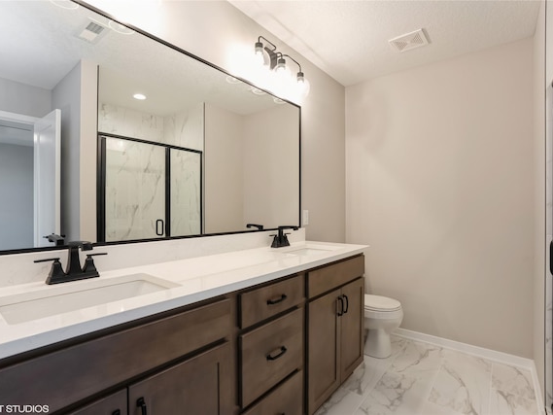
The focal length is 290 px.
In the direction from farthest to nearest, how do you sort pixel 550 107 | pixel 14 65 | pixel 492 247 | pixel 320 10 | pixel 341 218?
pixel 341 218 → pixel 492 247 → pixel 320 10 → pixel 550 107 → pixel 14 65

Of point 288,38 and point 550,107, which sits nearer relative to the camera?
point 550,107

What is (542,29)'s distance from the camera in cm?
170

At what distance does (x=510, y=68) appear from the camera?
2.14m

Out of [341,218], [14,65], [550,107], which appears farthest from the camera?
[341,218]

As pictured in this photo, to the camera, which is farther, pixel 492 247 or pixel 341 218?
pixel 341 218

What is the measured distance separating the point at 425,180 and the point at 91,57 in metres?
2.42

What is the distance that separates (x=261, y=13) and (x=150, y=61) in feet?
2.85

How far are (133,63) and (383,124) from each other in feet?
6.94

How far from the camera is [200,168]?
1643 mm

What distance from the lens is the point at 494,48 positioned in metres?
2.20

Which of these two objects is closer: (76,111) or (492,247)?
(76,111)

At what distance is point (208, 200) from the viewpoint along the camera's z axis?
1694 millimetres

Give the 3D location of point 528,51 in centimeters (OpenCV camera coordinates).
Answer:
(181, -112, 208)

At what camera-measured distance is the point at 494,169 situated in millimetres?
2200

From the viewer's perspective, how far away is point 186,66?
1.57m

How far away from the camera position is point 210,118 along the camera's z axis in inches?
67.9

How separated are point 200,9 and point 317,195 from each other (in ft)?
5.08

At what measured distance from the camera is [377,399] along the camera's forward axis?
1.74 meters

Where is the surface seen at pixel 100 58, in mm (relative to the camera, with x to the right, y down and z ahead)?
(-752, -636, 1272)

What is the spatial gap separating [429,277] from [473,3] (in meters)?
1.98

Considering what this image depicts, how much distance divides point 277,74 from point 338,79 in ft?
3.20

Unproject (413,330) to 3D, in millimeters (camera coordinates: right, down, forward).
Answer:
(1202, 1082, 2552)
